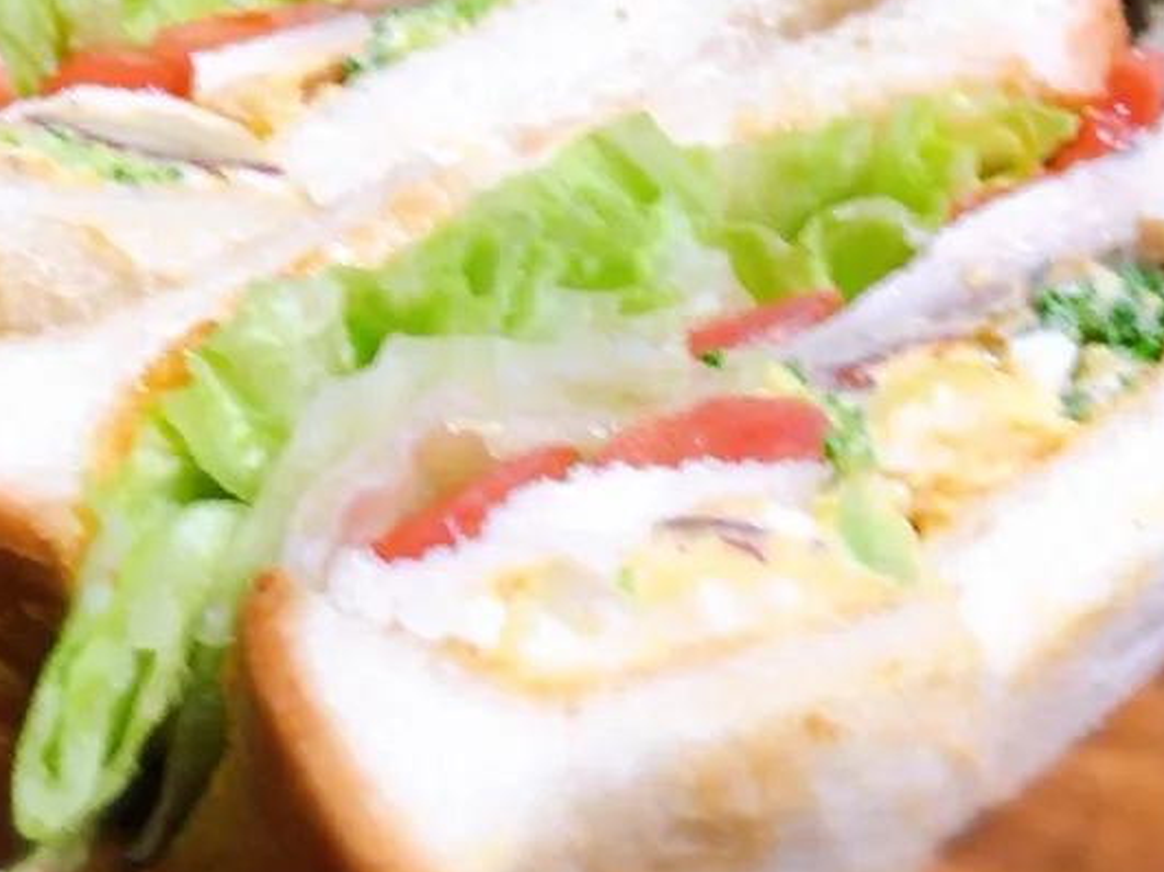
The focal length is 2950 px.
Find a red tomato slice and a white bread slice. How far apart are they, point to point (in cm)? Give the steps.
Red tomato slice: pixel (722, 434), depth ≈ 24.2 cm
White bread slice: pixel (14, 535), depth ≈ 22.8 cm
Gap in the image plane ≈ 5.7 cm
Depth gap = 24.2 - 22.8 = 1.4 cm
Distance = sqrt(gap in the image plane^2 + depth gap^2) = sqrt(5.7^2 + 1.4^2) = 5.9 cm
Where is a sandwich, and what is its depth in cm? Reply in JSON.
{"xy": [292, 336], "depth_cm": 24.0}
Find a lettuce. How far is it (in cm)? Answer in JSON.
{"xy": [470, 283], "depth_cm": 25.2}
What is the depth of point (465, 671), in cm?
22.1
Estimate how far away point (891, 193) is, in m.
0.276
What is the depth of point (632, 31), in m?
0.296
